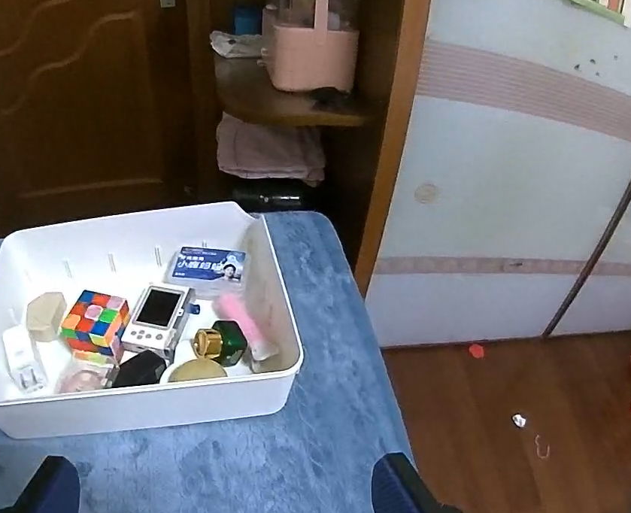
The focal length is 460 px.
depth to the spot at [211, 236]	556 mm
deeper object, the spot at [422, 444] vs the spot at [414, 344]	The spot at [414, 344]
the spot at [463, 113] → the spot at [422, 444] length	813 mm
